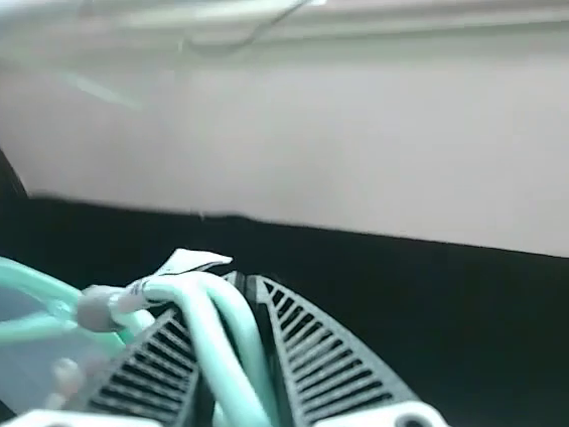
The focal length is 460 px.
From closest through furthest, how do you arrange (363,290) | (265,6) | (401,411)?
(401,411)
(265,6)
(363,290)

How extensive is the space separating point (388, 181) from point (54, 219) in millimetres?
494

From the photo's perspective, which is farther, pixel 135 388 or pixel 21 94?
pixel 21 94

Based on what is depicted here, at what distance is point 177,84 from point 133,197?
0.703 feet

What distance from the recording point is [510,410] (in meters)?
0.370

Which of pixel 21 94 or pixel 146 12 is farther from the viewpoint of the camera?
pixel 21 94

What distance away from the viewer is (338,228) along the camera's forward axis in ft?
1.697

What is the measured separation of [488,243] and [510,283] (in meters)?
0.047

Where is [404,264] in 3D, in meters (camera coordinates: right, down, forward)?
(0.131, 0.056, 0.507)

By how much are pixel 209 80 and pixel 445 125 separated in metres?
0.219

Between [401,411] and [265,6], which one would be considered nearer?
[401,411]

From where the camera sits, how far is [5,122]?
1.935 ft

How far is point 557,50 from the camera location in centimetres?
33.0

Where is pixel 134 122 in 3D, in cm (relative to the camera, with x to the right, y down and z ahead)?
(-17.1, -10.4, 51.3)

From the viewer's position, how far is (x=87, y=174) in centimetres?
60.9

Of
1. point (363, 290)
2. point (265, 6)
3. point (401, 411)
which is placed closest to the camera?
point (401, 411)

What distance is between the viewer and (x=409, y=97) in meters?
0.385

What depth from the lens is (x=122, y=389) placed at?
0.287 ft

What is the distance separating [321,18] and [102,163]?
0.361 meters

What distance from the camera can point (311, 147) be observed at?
452mm

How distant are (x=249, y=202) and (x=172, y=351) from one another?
1.461 feet

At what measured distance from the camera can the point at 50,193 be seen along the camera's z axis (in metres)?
0.658

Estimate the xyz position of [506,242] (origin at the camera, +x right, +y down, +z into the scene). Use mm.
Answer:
(215, 28, 454)
